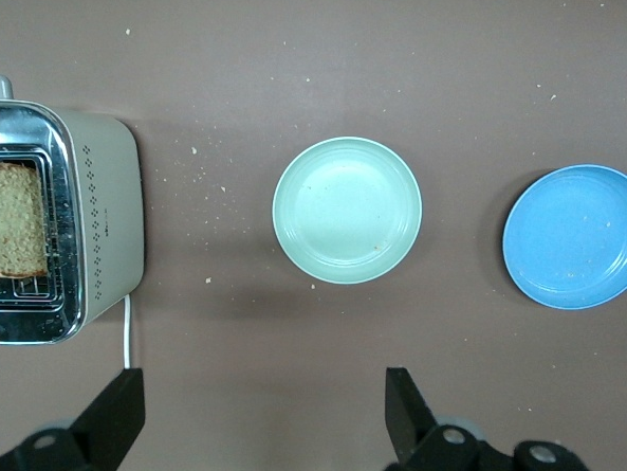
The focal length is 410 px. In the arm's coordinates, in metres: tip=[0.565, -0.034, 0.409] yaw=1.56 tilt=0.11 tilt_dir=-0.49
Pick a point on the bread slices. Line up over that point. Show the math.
Bread slices: pixel (2, 233)
Spot straight below the gripper: (299, 210)
Error right in the picture ≈ -0.265 m
Error up in the picture ≈ 0.017 m (measured parallel to the ground, though from here the point appears below the landing spot)
Picture right, in the arm's axes = (cos(yaw), sin(yaw)) = (cos(1.56), sin(1.56)) = (0.011, 1.000)
Picture up, in the arm's axes = (-sin(yaw), cos(yaw)) = (-1.000, 0.011)
Move = error right × picture right + error up × picture up = -0.265 × (0.011, 1.000) + 0.017 × (-1.000, 0.011) = (-0.020, -0.265) m
Target = tip + move = (0.565, -0.034) + (-0.020, -0.265) = (0.545, -0.299) m
Length of the move = √((-0.020)² + (-0.265)²) = 0.266 m
Lined up before moving (within 0.02 m)? 0.266 ≥ 0.02, so no
